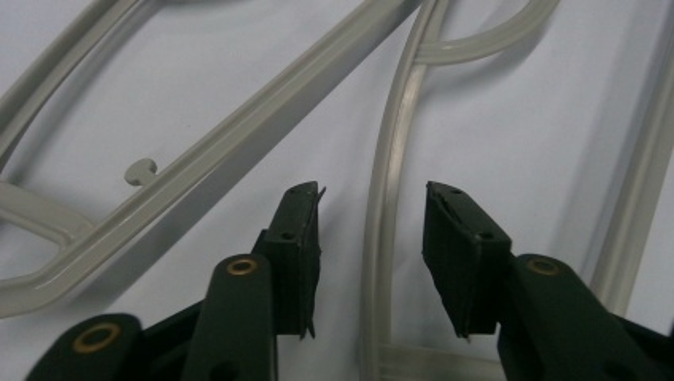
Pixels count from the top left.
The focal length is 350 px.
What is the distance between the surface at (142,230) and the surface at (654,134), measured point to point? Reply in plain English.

Measured in 3D, the distance from the surface at (142,230) to the surface at (654,134) is 19.5 cm.

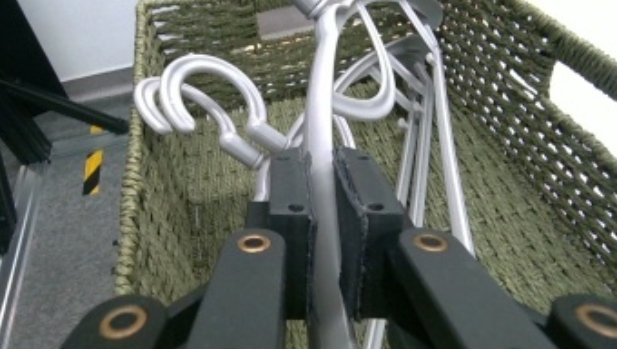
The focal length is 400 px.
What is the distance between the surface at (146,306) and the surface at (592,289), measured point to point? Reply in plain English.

Measured in 3D, the distance from the surface at (146,306) to the surface at (592,289) is 27.7 cm.

